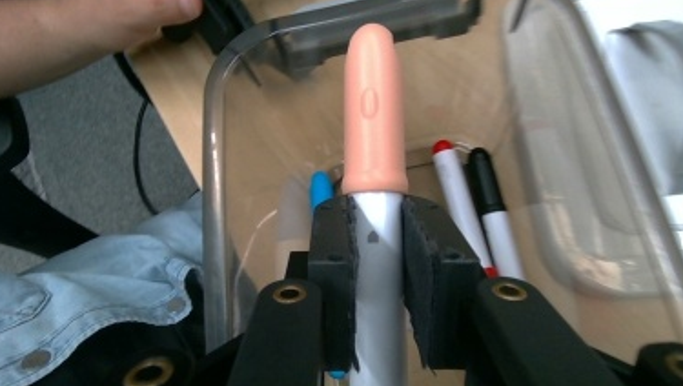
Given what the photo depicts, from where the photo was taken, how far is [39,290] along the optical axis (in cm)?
31.5

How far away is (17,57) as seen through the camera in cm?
30.1

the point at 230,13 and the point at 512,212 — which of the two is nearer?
the point at 512,212

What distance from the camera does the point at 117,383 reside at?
2.17 inches

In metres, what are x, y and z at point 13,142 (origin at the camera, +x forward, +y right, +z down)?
(0.328, -0.272, -0.041)

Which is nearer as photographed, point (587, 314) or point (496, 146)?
point (587, 314)

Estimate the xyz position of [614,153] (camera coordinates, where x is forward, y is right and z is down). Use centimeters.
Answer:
(14.4, 10.1, -1.4)

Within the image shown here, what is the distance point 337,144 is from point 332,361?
0.236m

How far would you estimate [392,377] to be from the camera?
9.1 centimetres

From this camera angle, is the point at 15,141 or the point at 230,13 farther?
the point at 15,141

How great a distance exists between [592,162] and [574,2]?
6.7 centimetres

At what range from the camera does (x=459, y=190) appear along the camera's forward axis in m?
0.256

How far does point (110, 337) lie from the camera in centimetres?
28.9

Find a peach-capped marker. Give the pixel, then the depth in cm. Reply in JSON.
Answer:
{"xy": [374, 119], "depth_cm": 10.9}

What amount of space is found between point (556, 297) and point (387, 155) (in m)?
0.200

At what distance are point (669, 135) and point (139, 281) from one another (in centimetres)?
39.9

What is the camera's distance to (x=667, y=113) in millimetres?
246

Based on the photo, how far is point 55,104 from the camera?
1.212 m
